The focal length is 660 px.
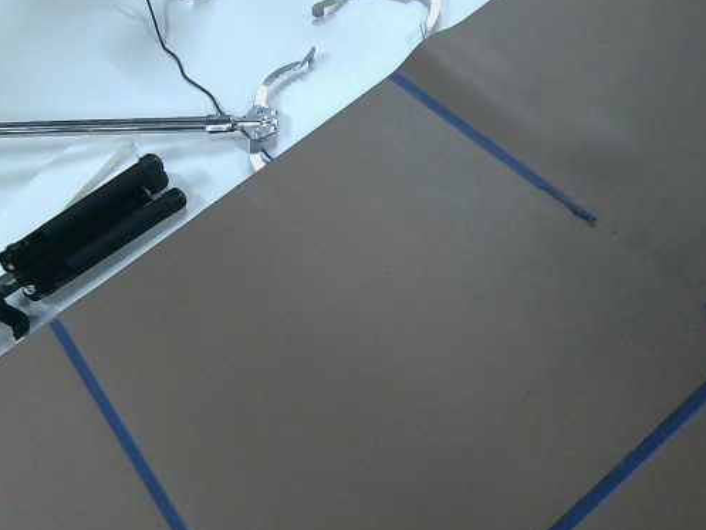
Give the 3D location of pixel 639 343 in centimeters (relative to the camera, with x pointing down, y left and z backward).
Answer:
(5.8, -21.0, -49.5)

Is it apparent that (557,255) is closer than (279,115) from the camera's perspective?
Yes

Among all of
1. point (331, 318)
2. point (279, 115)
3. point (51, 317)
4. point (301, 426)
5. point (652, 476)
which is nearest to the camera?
point (652, 476)

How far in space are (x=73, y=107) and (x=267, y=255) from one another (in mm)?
341

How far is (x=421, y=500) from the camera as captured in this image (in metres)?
0.46

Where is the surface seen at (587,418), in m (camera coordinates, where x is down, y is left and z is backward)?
(0.109, -0.166, -0.475)

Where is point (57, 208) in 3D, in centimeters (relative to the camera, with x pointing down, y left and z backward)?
(-5.8, 29.9, -65.6)

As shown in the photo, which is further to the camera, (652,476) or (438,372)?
(438,372)

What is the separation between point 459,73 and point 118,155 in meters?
0.35

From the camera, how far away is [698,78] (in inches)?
23.81

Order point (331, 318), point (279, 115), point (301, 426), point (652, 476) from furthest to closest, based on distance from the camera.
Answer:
1. point (279, 115)
2. point (331, 318)
3. point (301, 426)
4. point (652, 476)

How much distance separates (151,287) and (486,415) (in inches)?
11.96

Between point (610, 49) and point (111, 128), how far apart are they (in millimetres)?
500

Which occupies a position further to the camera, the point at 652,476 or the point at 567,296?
the point at 567,296

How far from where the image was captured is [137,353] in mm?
543

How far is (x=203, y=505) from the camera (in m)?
0.48

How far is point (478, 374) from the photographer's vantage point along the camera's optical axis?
0.50 meters

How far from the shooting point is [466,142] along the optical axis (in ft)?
1.98

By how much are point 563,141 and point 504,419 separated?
0.838 ft

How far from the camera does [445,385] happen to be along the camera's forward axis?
1.639ft

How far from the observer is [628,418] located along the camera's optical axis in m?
0.47

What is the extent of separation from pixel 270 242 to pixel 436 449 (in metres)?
0.23

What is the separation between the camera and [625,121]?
592 millimetres
